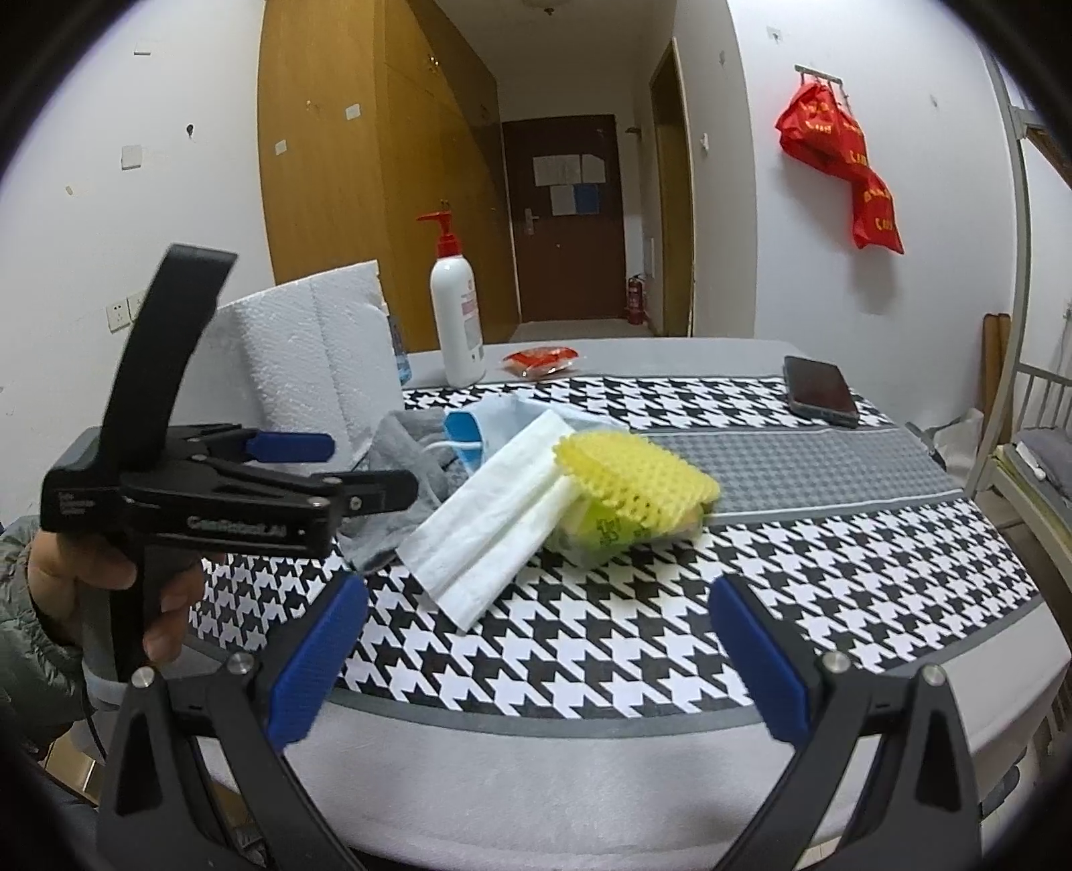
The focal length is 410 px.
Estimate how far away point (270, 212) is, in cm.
121.8
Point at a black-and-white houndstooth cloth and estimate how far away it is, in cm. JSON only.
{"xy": [620, 639], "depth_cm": 17.2}
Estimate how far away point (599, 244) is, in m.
3.448
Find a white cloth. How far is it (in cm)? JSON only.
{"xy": [470, 549], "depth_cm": 19.8}
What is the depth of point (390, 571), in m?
0.221
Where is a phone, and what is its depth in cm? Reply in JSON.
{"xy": [817, 391], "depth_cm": 35.2}
